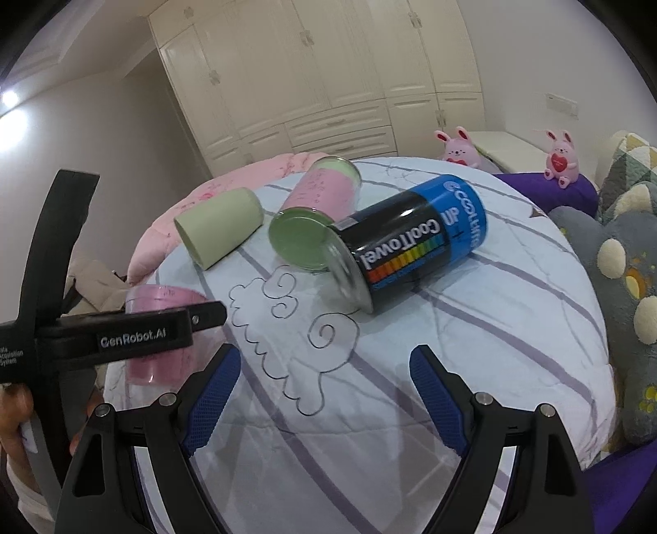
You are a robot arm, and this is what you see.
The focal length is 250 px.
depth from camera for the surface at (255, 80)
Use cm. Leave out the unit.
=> 140.2
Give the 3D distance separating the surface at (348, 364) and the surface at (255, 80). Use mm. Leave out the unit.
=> 2071
